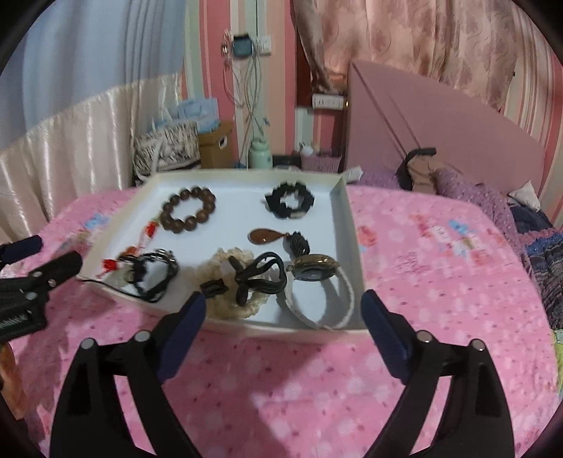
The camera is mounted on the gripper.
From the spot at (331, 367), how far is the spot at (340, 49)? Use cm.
110.0 centimeters
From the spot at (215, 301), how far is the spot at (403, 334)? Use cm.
16.2 centimeters
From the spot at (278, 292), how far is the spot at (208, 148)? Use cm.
75.9 centimeters
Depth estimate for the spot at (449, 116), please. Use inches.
29.1 inches
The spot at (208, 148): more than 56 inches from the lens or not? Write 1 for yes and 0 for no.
0
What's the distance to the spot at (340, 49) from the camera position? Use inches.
27.4 inches
